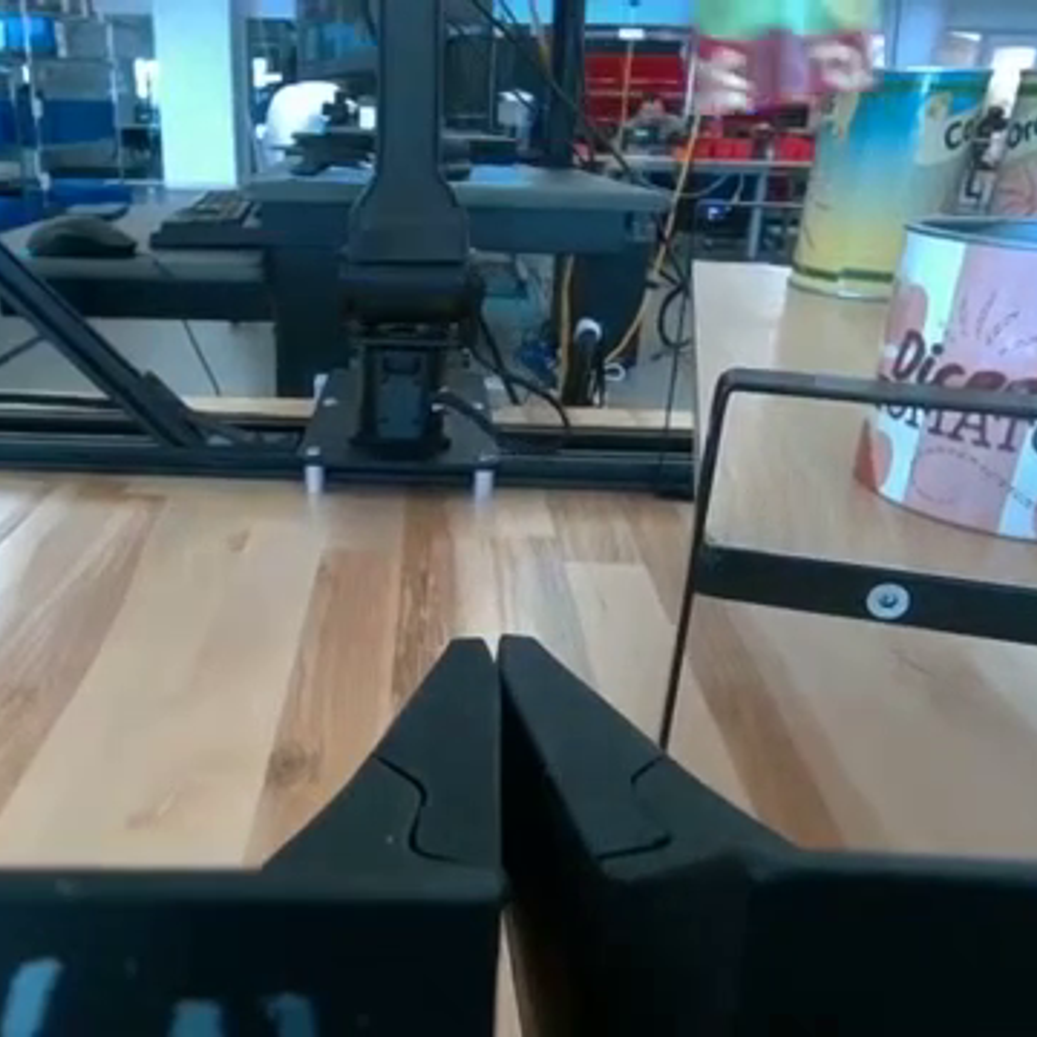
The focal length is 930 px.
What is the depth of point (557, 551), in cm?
52.2
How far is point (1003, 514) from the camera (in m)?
0.188
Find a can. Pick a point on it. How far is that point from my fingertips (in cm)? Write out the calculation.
Where the fingertips would meet: at (475, 680), depth ≈ 10.9 cm
Can: at (891, 128), depth ≈ 41.4 cm
Forward = object depth - fingertip depth = 41.4 - 10.9 = 30.5 cm
Right of the fingertips ≈ 21.8 cm
Down from the fingertips ≈ -19.7 cm
Straight-line distance = √(forward² + right² + down²) = √(30.5² + 21.8² + (-19.7)²) = 42.4 cm
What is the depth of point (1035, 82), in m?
0.394
